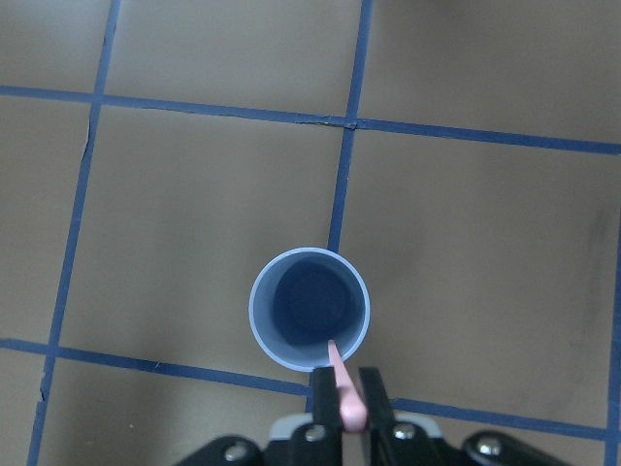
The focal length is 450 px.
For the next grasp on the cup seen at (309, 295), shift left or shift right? Left, as far as I can tell.
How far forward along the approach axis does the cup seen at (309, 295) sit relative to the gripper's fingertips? Roughly 9.2 in ahead of the tips.
